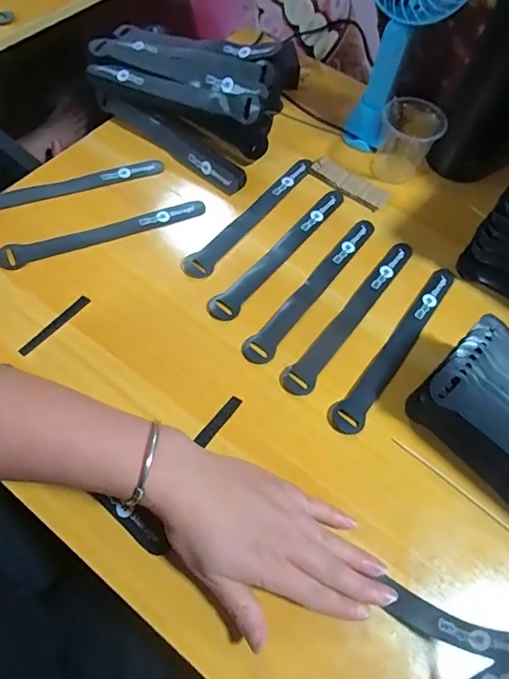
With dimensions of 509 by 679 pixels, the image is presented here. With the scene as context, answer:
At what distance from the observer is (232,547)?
28.1 centimetres

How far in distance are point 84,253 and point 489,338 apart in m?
0.36

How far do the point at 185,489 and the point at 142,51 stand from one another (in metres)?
0.48

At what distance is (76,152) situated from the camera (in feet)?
1.63

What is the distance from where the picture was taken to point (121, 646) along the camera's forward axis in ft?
1.12

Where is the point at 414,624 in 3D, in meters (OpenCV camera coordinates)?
(0.105, 0.187, 0.305)

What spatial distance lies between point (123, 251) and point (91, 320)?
8.2 centimetres

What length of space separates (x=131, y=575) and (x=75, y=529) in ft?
0.17

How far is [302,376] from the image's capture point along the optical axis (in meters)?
0.39

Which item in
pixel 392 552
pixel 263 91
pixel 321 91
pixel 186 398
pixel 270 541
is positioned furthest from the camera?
pixel 321 91

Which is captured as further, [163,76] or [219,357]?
[163,76]

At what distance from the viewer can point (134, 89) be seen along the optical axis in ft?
1.64

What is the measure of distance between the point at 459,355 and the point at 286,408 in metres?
0.14

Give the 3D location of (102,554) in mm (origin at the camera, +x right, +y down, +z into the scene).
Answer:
(-104, 147, 311)

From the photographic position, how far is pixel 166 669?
1.081 ft

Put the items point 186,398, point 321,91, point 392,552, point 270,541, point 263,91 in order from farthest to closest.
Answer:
point 321,91
point 263,91
point 186,398
point 392,552
point 270,541

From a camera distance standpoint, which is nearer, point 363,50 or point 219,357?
point 219,357

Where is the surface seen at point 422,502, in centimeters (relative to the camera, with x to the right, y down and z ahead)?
(12.8, 12.5, 35.6)

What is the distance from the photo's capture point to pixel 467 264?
46.8 centimetres

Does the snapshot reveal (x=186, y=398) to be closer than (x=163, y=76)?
Yes

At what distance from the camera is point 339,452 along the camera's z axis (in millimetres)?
365

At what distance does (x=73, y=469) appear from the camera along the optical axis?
0.26m

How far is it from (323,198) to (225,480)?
332 mm
